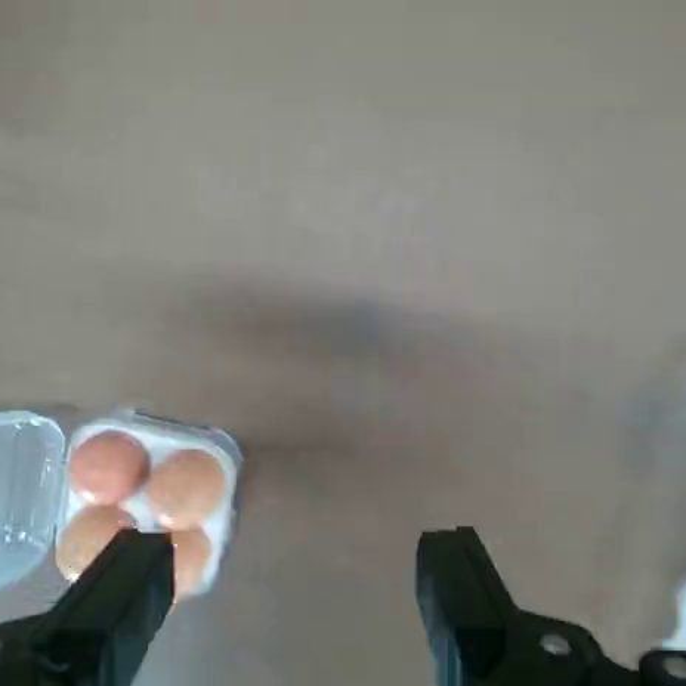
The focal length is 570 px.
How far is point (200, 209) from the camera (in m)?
0.348
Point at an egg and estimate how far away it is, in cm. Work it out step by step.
Position in the image: (110, 464)
Opposite edges: (80, 494), (135, 439)
Span in pixels = √((135 - 80)² + (494 - 439)²) = 78 px
True span ≈ 4.2 cm
Depth = focal length · true span / span in pixels = 570 · 4.2 / 78 = 30.7 cm
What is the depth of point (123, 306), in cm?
35.9
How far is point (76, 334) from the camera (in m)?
0.362
